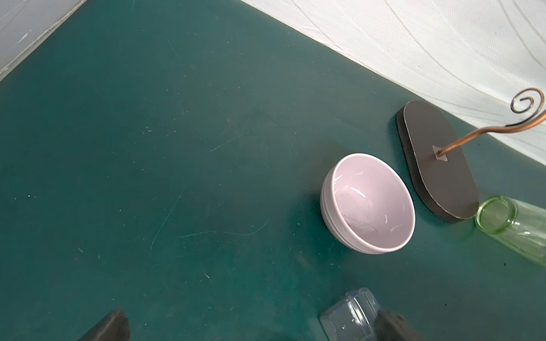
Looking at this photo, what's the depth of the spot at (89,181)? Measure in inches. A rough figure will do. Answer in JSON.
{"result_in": 11}
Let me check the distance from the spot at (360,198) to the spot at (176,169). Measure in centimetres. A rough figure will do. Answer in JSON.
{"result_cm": 24}
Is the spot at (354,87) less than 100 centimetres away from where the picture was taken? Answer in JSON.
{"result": true}
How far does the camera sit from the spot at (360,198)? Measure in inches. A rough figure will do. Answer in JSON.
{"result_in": 14}
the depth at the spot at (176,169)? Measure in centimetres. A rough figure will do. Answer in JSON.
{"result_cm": 31}
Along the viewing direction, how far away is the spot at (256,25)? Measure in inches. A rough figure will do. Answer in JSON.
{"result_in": 19}
